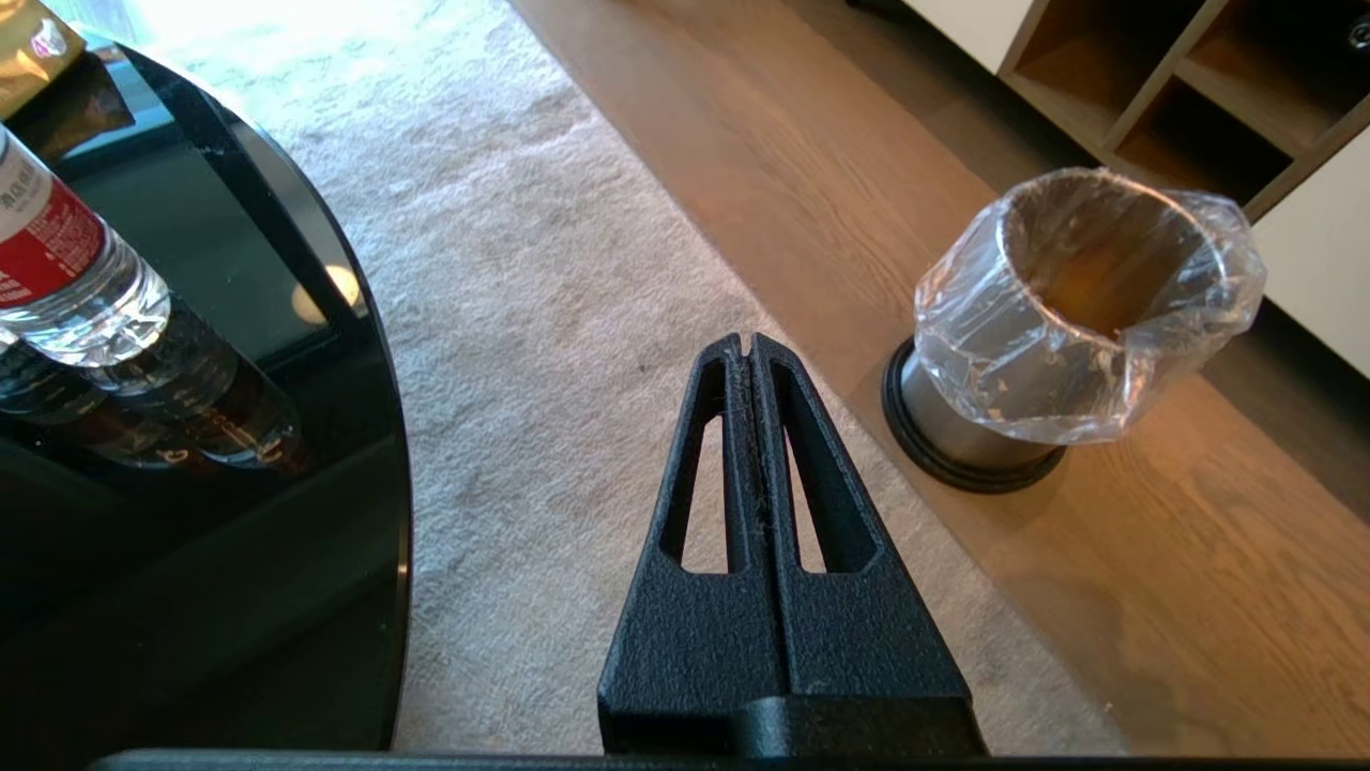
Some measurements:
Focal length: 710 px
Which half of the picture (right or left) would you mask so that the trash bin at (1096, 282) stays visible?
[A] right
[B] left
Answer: B
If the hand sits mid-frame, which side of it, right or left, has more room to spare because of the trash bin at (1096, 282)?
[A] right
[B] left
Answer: B
